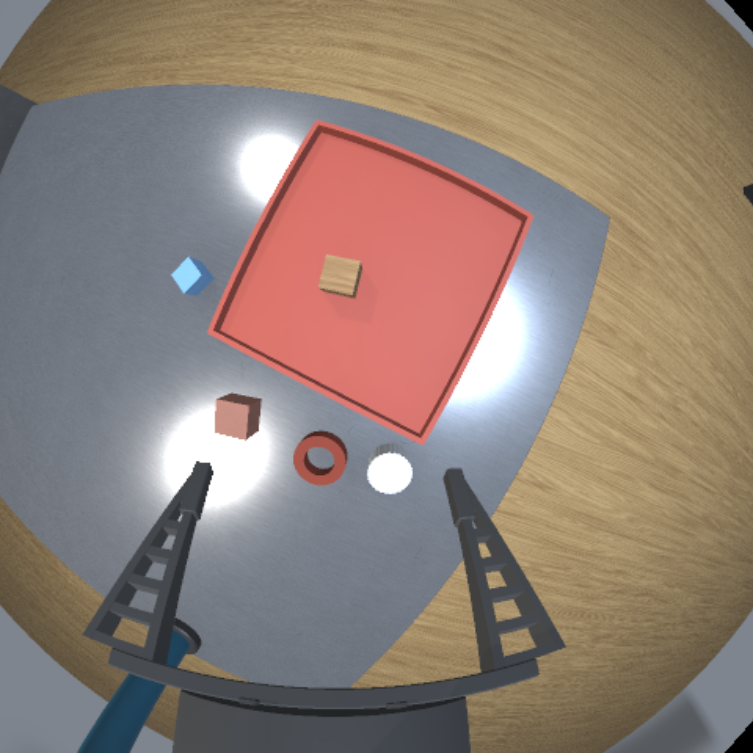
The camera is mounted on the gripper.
- In image terms, is the cap left of the end effector? Return JSON.
- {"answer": false}
- Checking alignment with the block at (237, 416): does the arm go left or right? Return JSON.
- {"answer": "left"}
- fingertips to the block at (341, 276), forward component along the gripper's pointing direction only? [centimeters] Return JSON.
- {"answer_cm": 21.2}
- Horizontally speaking, is the roll of tape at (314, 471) right of the tool tip? Return JSON.
- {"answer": false}
- From where this photo was taken, how far away is the tray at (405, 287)? [centimeters] Return JSON.
- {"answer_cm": 31.9}
- Which side would I find the block at (192, 276) on relative to my fingers, left or right? Return JSON.
- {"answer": "left"}
- How far does the arm still need to advance before the fingertips are even with the block at (192, 276)? [centimeters] Return JSON.
- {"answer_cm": 24.1}
- how far is the surface at (479, 168) away from the gripper tips
[centimeters] Return JSON.
- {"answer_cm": 34.8}
